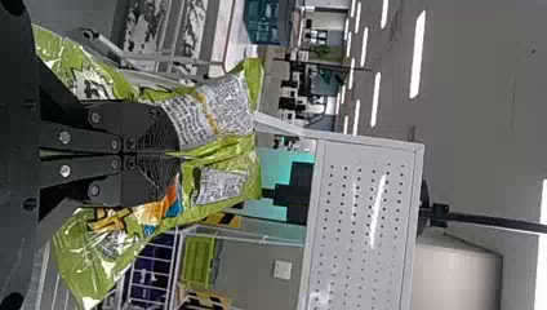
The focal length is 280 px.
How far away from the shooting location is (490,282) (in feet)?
6.447

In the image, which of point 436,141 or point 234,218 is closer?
point 234,218

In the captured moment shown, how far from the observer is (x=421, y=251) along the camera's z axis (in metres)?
2.042

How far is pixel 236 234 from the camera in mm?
2206

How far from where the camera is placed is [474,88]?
2.659m

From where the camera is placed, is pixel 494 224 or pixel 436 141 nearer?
pixel 494 224

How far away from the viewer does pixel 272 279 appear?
84.64 inches

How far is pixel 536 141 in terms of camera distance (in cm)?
189.2

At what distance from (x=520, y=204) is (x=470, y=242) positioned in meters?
0.553

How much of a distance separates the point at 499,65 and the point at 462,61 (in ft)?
2.046

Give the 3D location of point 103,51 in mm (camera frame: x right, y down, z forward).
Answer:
(-988, -598, 1611)

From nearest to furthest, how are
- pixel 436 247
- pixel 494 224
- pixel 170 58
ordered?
pixel 494 224, pixel 170 58, pixel 436 247

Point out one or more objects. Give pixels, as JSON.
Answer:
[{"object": "green bag", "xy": [222, 110]}]

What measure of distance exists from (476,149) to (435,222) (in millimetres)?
1566

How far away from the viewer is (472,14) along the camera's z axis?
2.898 meters

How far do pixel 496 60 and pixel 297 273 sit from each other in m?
2.496

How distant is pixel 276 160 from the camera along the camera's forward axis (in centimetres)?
228.5

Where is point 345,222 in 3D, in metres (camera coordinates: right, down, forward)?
(0.130, 0.125, 0.506)
